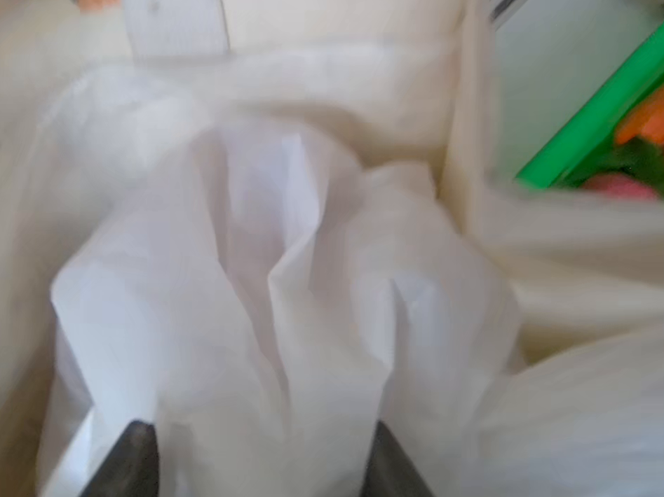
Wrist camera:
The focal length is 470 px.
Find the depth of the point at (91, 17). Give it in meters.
0.139
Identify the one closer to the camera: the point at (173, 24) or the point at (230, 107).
point at (173, 24)
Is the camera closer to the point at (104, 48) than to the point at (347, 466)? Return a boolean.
False
